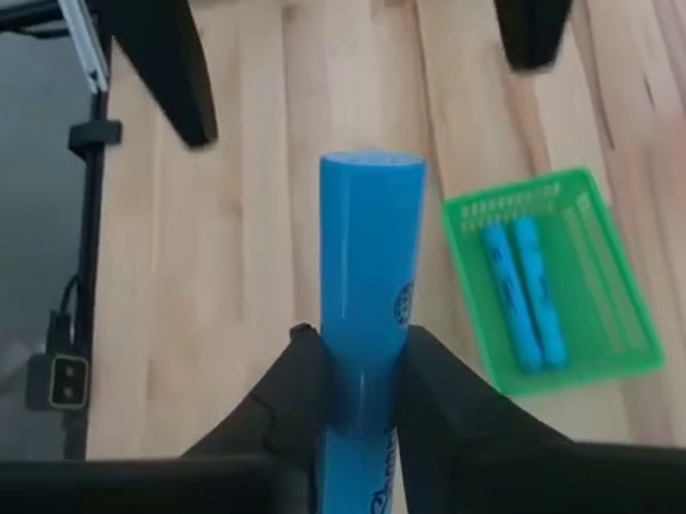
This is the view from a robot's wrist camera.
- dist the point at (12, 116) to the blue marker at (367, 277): 1.991 m
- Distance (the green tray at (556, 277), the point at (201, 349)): 0.304 m
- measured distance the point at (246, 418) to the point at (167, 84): 0.052 m
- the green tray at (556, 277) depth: 0.427 m
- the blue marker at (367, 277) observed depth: 0.086 m
